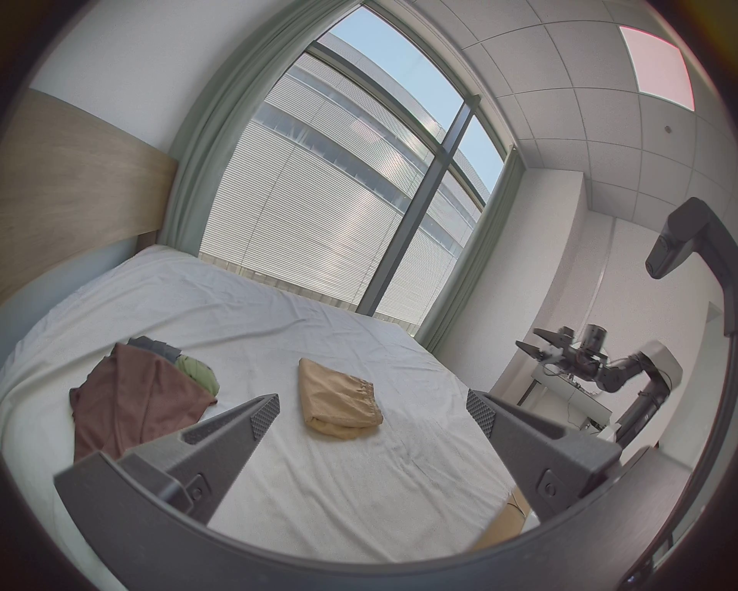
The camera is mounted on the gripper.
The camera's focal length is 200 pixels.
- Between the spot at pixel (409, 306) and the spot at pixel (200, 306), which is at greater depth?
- the spot at pixel (409, 306)
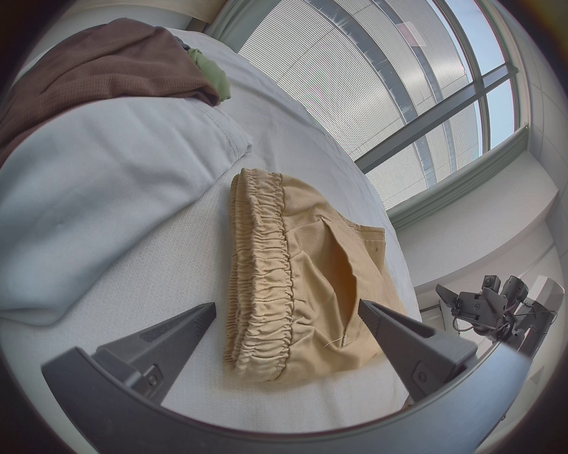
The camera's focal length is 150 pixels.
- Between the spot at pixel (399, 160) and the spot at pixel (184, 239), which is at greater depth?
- the spot at pixel (399, 160)
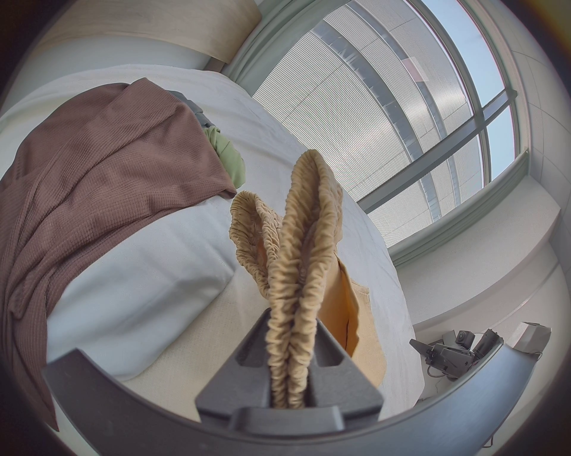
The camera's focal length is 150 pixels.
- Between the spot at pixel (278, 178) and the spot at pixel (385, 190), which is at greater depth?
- the spot at pixel (385, 190)
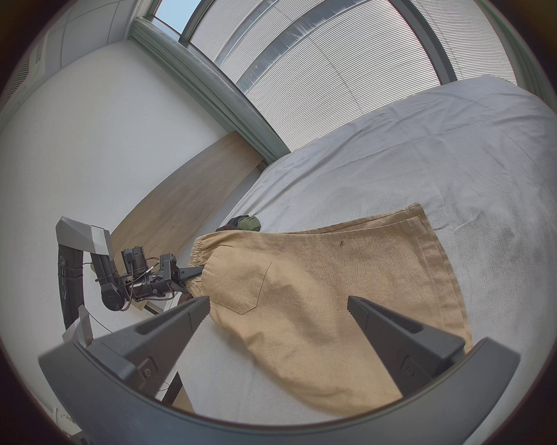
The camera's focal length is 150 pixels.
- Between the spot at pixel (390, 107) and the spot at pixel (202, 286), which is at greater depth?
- the spot at pixel (390, 107)
